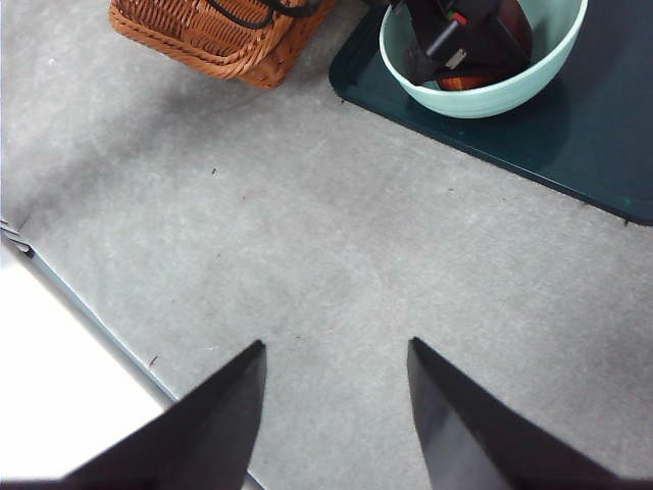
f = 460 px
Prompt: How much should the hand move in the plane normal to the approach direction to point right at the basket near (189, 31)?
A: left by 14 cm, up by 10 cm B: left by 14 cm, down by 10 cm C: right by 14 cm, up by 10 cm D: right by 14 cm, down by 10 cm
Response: A

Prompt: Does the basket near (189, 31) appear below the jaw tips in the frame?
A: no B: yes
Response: A

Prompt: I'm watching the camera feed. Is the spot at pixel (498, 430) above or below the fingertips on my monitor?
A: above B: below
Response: B

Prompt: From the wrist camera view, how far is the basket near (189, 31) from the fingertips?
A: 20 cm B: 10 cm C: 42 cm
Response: C

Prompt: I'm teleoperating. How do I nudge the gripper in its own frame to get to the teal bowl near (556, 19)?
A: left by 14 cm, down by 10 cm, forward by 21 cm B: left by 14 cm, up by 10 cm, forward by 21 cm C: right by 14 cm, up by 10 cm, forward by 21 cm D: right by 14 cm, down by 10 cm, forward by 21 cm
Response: C

